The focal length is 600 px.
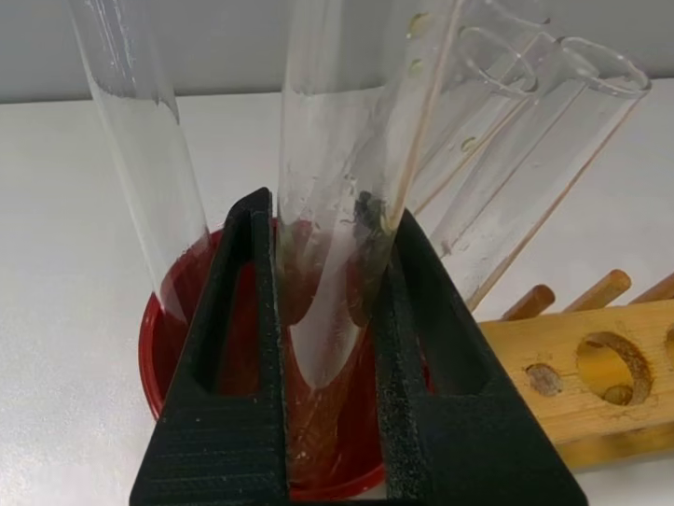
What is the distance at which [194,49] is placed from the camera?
0.999ft

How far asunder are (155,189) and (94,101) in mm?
70

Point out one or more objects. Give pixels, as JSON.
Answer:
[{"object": "clear test tube", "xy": [346, 133]}, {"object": "dark red cup", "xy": [168, 346]}]

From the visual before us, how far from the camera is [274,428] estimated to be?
7.7 cm

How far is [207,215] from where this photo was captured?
0.934 feet

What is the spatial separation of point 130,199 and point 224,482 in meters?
0.232

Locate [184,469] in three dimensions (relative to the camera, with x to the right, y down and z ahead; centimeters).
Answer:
(-1.8, 2.6, 7.1)

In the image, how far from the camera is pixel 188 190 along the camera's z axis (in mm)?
285

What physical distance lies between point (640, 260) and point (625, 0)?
150 millimetres

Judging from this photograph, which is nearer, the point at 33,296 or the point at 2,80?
the point at 33,296

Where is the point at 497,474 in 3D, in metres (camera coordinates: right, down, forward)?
(0.018, 0.025, 0.072)

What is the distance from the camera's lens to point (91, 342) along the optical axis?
0.796 ft

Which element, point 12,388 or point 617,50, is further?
point 617,50

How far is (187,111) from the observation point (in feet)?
1.043

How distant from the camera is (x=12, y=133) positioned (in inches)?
11.36

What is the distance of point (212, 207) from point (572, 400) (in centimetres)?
18.0

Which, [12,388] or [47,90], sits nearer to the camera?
[12,388]

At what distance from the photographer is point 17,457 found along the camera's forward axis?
0.214 metres
